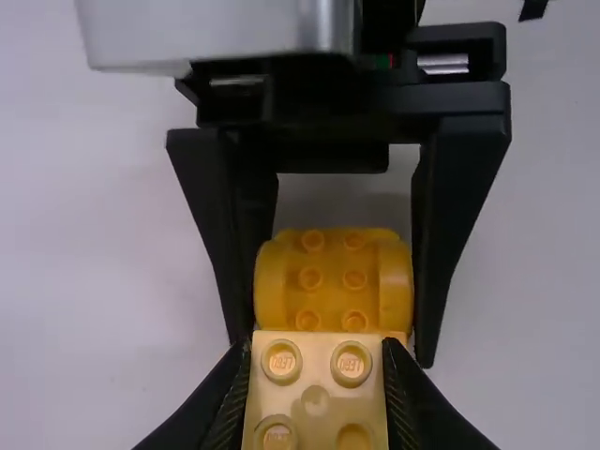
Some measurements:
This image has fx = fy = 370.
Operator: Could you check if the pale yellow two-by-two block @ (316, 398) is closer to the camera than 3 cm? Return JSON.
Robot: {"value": false}
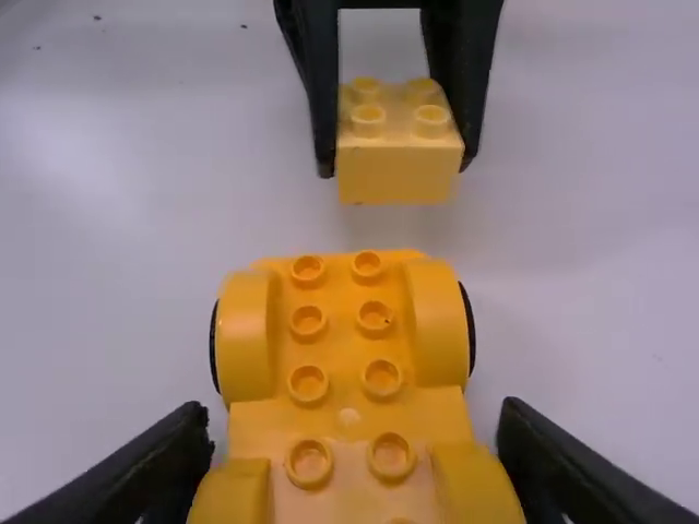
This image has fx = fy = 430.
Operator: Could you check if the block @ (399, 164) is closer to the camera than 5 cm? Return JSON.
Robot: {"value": false}
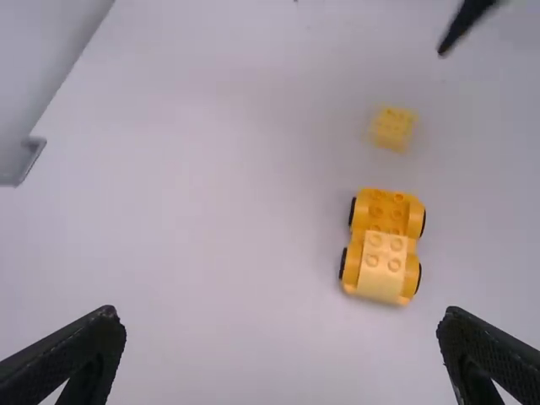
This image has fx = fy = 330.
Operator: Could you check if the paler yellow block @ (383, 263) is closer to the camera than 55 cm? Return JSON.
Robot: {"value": true}
